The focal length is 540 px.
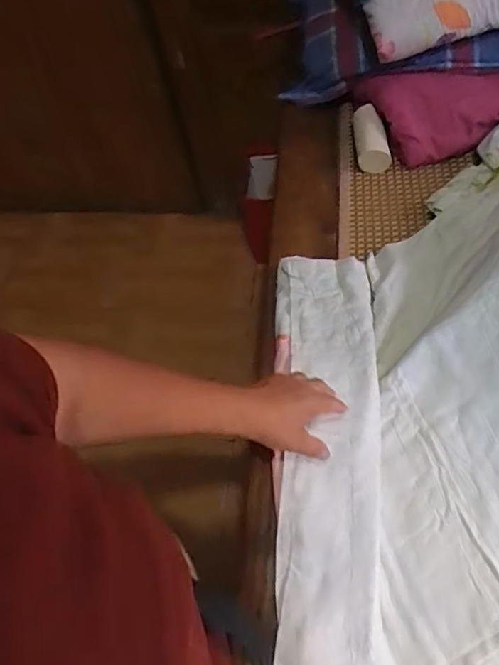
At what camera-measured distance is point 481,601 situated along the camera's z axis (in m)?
0.59

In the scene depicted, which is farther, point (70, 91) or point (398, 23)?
point (70, 91)

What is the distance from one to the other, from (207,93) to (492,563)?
4.279 feet

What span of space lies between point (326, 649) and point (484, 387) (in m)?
0.35

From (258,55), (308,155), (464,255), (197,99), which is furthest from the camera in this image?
(197,99)

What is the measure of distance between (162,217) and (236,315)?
407 mm

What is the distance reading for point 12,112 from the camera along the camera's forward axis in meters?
1.61

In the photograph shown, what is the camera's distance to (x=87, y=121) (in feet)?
5.28

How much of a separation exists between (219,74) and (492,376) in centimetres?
109.3

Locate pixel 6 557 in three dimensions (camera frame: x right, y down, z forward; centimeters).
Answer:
(-10.8, 9.9, 26.1)

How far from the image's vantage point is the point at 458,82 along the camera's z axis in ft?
2.92

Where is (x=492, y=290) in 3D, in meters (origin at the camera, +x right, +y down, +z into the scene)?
(0.318, -0.055, 0.678)

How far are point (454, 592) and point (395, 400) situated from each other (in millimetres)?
222

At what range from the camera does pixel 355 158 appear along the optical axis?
0.92 m

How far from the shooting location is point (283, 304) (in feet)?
2.56

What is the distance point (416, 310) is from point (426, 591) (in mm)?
347

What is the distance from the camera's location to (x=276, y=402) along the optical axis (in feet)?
1.78

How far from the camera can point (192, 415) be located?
477 millimetres

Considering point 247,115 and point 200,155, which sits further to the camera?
point 200,155

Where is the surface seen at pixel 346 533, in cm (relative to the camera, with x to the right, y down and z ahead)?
(11.1, 22.3, 62.4)

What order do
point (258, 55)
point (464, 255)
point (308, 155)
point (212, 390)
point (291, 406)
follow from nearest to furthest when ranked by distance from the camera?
point (212, 390) < point (291, 406) < point (464, 255) < point (308, 155) < point (258, 55)

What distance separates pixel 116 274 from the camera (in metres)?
1.71

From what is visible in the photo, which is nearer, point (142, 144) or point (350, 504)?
point (350, 504)
